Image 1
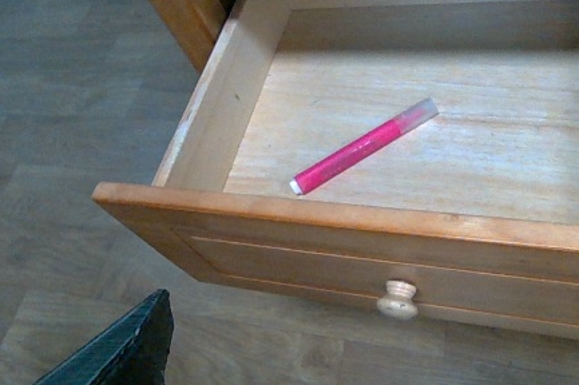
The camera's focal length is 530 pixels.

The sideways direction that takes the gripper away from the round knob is left.
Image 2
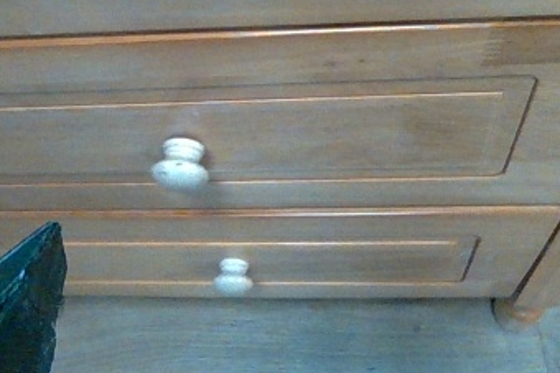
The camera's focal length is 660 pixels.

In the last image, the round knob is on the left.
